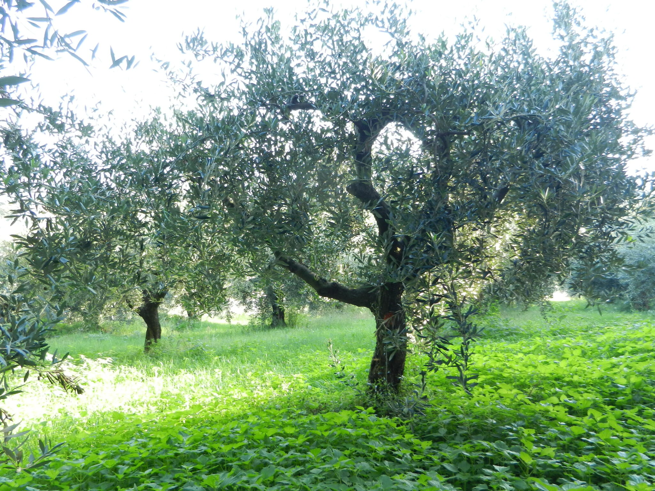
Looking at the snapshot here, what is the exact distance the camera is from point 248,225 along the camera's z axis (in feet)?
17.5

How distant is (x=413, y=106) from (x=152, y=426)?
6.05 metres

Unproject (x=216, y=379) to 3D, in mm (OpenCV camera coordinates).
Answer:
(-2827, 3403, 11039)

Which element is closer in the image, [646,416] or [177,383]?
[646,416]

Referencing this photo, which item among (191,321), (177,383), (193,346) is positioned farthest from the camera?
(191,321)

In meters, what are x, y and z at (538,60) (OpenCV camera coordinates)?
(2.93, -2.58, 6.05)

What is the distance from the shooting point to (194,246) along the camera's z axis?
5.34m

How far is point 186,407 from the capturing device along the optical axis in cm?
831

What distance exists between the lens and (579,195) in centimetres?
461

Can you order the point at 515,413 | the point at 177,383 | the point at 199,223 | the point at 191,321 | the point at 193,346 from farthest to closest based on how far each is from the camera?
the point at 191,321 → the point at 193,346 → the point at 177,383 → the point at 515,413 → the point at 199,223

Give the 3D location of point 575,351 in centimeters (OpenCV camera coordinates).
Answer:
(510, 219, 896)

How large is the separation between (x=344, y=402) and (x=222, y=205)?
13.0 ft

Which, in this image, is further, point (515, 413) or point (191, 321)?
point (191, 321)

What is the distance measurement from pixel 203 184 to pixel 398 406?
429 centimetres

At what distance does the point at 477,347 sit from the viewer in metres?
11.3

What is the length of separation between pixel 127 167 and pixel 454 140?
13.7ft

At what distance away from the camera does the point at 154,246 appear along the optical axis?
5.67 metres

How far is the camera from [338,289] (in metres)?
7.03

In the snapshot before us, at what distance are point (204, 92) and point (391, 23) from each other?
2.82 meters

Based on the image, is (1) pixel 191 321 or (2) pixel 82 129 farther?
(1) pixel 191 321

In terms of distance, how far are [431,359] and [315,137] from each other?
3.14 metres

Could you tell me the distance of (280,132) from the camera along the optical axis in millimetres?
5676

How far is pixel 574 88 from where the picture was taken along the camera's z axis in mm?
5211
